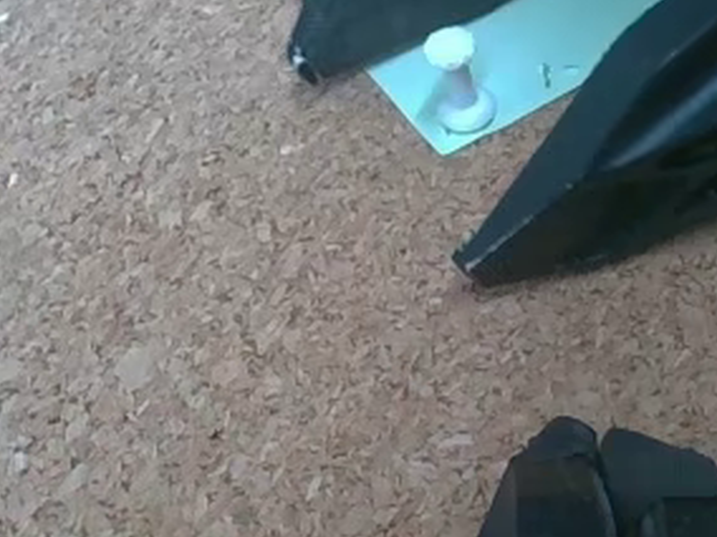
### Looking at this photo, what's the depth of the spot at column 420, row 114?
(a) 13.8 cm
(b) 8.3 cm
(a) 13.8 cm

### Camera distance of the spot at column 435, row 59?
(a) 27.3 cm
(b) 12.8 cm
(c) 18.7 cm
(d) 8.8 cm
(b) 12.8 cm

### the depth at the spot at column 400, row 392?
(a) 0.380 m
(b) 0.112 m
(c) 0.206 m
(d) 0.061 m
(b) 0.112 m

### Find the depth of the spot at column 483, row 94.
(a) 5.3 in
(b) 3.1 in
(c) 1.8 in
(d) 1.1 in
(a) 5.3 in

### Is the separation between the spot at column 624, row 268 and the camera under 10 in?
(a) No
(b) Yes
(b) Yes

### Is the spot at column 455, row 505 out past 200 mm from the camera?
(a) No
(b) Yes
(a) No

